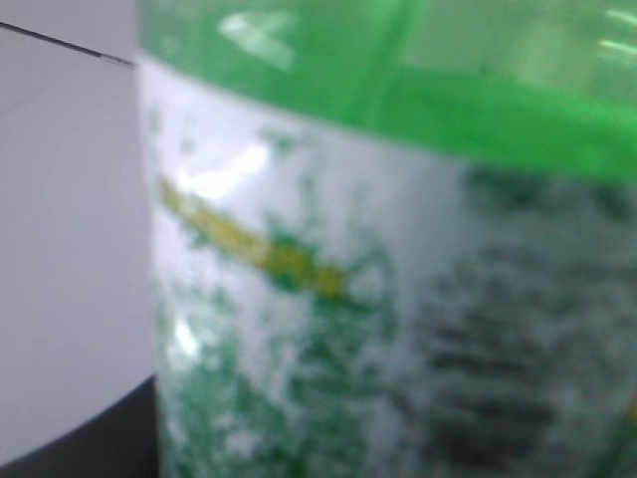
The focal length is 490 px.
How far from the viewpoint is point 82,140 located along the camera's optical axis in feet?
1.148

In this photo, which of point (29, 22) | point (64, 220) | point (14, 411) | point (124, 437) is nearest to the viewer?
point (124, 437)

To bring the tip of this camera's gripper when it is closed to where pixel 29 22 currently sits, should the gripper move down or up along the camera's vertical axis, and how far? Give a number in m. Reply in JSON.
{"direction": "up", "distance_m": 0.165}

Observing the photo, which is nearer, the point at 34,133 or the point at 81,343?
the point at 34,133

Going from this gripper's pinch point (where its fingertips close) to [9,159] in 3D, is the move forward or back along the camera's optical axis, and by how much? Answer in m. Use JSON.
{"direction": "forward", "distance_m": 0.223}

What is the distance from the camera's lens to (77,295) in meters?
0.393

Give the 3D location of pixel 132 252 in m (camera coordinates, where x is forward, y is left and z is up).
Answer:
(0.390, 0.150, -0.022)

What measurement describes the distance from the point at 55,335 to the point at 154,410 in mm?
378

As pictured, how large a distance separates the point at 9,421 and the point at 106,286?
0.472 feet

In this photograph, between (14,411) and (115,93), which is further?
(14,411)

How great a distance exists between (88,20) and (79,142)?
0.271 ft

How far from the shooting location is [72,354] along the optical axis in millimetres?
411

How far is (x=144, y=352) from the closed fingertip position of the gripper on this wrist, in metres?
0.354

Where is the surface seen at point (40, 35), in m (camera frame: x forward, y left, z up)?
(0.330, 0.188, 0.126)

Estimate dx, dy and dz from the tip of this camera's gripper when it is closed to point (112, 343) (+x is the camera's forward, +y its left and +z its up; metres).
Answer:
(0.298, 0.179, -0.068)

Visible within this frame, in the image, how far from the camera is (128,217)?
1.240 feet

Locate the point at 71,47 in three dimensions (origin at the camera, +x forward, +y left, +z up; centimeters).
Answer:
(33.7, 17.1, 12.1)

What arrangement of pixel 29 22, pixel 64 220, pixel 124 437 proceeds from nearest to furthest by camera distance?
pixel 124 437
pixel 29 22
pixel 64 220

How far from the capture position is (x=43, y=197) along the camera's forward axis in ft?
1.171

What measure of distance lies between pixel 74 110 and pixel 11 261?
12.5 centimetres

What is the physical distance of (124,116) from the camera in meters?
0.350

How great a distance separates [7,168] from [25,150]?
18mm

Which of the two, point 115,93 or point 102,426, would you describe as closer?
point 102,426

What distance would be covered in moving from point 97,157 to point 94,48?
2.95 inches

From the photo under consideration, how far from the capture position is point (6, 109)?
0.333m

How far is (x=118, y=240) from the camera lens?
1.259ft

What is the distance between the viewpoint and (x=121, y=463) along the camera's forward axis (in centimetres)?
6.2
